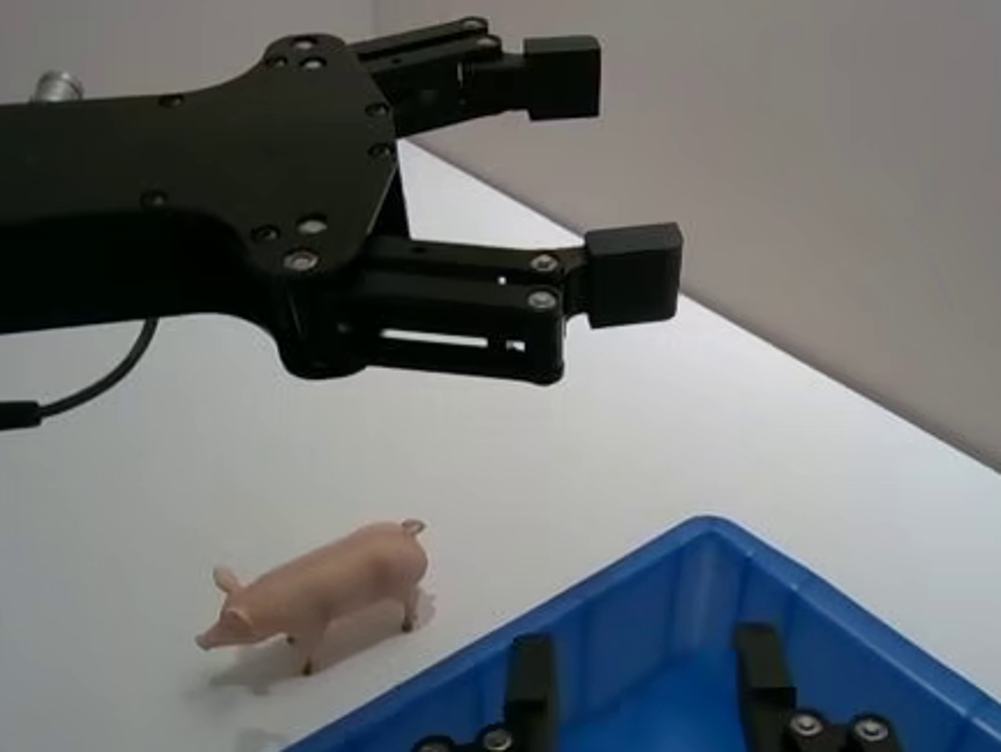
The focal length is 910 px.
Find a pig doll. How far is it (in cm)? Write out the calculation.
Location: (327, 588)
Edges: (196, 640), (427, 573)
Apparent span = sqrt((427 - 196)^2 + (640 - 573)^2) = 241 px
Real span ≈ 9.1 cm
Depth = focal length * real span / apparent span = 910 * 9.1 / 241 = 34.4 cm
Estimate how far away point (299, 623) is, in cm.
35.7
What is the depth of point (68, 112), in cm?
17.2
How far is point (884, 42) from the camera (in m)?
0.49
